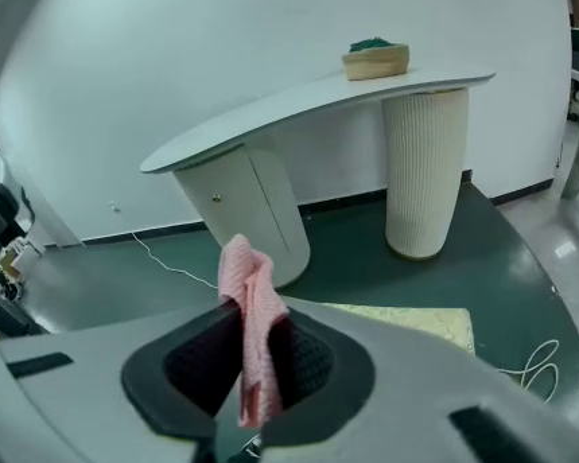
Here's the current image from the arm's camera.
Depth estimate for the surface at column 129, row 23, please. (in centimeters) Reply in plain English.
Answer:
I'd estimate 48.3 cm.
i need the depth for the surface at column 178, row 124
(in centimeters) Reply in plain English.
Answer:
Depth: 91.2 cm.
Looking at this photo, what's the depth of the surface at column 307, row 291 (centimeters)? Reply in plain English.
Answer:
Approximately 96.5 cm.
